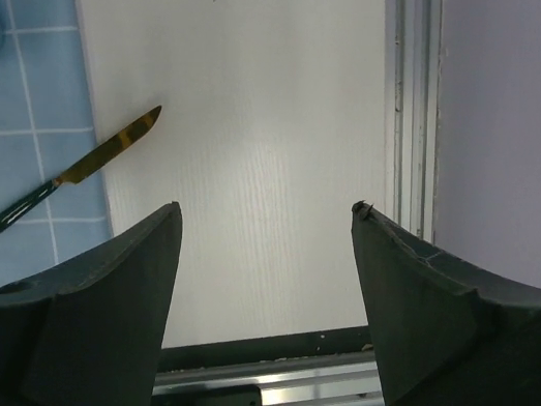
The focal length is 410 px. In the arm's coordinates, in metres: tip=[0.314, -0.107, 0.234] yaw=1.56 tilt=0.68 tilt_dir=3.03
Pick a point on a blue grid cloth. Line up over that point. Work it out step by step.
Blue grid cloth: pixel (17, 122)
Where the gripper would land: (247, 128)
Error right in the picture ≈ -0.197 m
Error up in the picture ≈ 0.007 m
Picture right, in the arm's axes = (cos(yaw), sin(yaw)) = (cos(1.56), sin(1.56)) = (0.011, 1.000)
Picture up, in the arm's axes = (-sin(yaw), cos(yaw)) = (-1.000, 0.011)
Move = error right · picture right + error up · picture up = -0.197 · (0.011, 1.000) + 0.007 · (-1.000, 0.011) = (-0.009, -0.197) m
New position = tip + move = (0.314, -0.107) + (-0.009, -0.197) = (0.305, -0.304) m
Length of the move = √((-0.009)² + (-0.197)²) = 0.197 m
Lined up before moving (within 0.02 m)? 0.197 ≥ 0.02, so no
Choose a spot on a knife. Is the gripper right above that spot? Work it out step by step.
Knife: pixel (139, 127)
Where the gripper would land: (247, 128)
Error right in the picture ≈ -0.094 m
Error up in the picture ≈ 0.002 m
Picture right, in the arm's axes = (cos(yaw), sin(yaw)) = (cos(1.56), sin(1.56)) = (0.011, 1.000)
Picture up, in the arm's axes = (-sin(yaw), cos(yaw)) = (-1.000, 0.011)
Move = error right · picture right + error up · picture up = -0.094 · (0.011, 1.000) + 0.002 · (-1.000, 0.011) = (-0.003, -0.094) m
New position = tip + move = (0.314, -0.107) + (-0.003, -0.094) = (0.311, -0.201) m
Length of the move = √((-0.003)² + (-0.094)²) = 0.094 m
Lined up (within 0.02 m)? 0.094 ≥ 0.02, so no
